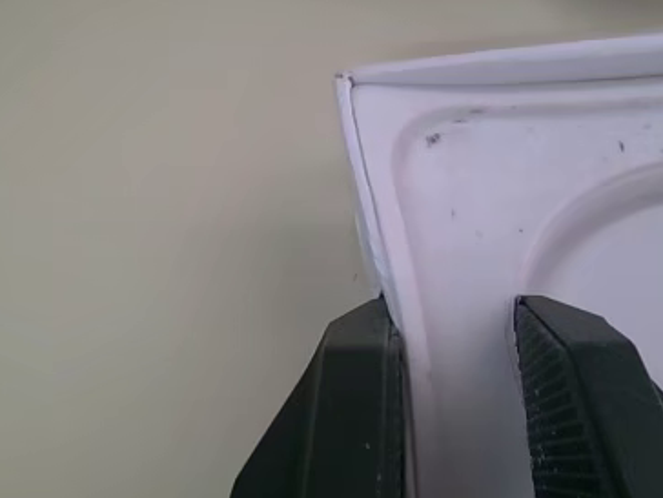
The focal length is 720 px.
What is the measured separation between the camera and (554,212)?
10.3 cm

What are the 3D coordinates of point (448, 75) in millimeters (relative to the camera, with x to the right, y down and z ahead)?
(17, -25, 105)

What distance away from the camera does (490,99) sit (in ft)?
0.350

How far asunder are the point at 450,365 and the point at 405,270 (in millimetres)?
14

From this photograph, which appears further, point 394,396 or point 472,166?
point 472,166

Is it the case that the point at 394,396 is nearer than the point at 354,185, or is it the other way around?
the point at 394,396

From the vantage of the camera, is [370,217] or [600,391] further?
[370,217]

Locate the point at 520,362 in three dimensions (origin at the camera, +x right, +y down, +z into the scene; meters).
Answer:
(0.024, 0.014, 0.088)

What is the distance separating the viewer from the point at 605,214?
10.7 centimetres

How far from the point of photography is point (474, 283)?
0.325 feet

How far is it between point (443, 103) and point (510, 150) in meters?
0.012

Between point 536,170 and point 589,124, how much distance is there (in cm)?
1.1

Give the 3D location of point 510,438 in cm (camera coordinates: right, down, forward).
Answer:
(2.4, 2.5, 9.3)

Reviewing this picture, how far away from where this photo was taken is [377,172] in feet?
0.326

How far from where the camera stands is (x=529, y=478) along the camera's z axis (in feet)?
0.298

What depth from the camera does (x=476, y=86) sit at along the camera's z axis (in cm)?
10.6

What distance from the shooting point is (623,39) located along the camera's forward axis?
105 millimetres

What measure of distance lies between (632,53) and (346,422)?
0.073 m

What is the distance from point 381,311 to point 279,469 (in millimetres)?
30

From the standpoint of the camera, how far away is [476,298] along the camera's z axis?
0.323 feet

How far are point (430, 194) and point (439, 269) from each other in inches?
0.44
